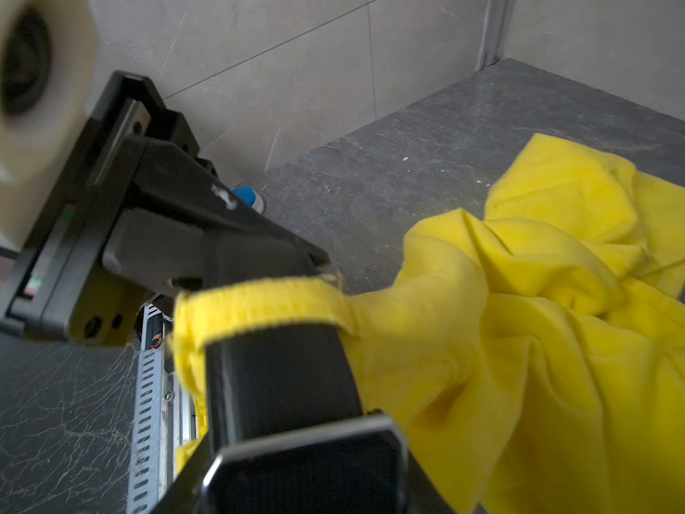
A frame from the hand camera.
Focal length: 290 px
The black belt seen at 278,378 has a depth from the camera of 69 millimetres.
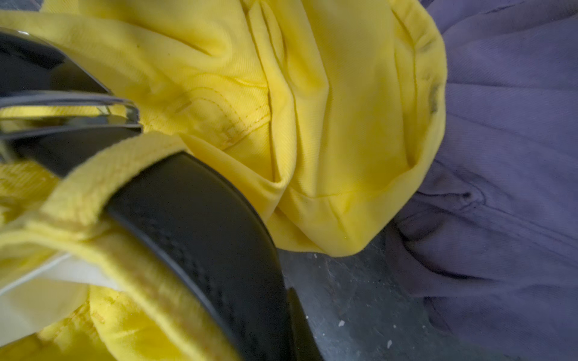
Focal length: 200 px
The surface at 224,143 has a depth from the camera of 127 millimetres.
